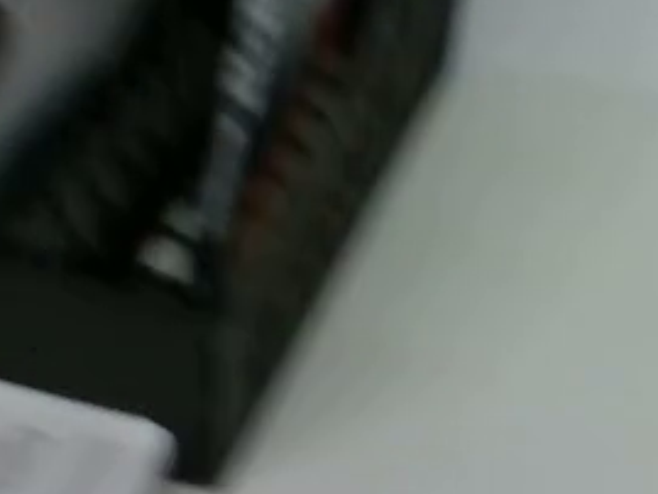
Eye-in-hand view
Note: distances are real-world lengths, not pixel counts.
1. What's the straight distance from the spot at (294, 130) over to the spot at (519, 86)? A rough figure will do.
About 21 centimeters
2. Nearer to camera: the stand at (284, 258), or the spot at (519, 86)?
The stand at (284, 258)
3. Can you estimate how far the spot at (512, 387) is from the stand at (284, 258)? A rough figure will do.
About 11 centimeters
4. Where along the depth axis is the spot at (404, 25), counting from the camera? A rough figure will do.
About 54 centimeters
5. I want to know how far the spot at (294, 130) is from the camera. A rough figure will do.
About 48 centimeters
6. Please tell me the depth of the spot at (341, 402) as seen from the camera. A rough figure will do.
About 52 centimeters
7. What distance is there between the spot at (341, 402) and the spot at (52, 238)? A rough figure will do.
About 12 centimeters
